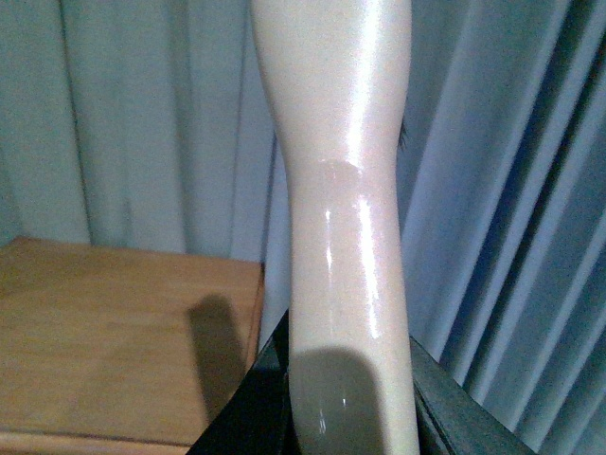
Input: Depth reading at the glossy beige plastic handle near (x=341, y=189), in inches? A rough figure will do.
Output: The glossy beige plastic handle near (x=341, y=189) sits about 3 in away.
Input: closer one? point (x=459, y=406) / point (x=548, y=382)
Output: The closer one is point (x=459, y=406).
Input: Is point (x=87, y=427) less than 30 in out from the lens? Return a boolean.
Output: True
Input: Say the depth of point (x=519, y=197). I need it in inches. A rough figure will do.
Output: Depth: 25 in.
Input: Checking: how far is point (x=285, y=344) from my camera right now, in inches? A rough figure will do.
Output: Roughly 3 in from the viewpoint.
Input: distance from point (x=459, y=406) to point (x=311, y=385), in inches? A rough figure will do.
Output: Best guess: 1 in.
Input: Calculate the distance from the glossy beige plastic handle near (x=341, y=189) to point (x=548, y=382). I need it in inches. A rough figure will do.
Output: Roughly 40 in.
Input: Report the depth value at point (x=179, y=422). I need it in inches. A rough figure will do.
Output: 17 in.
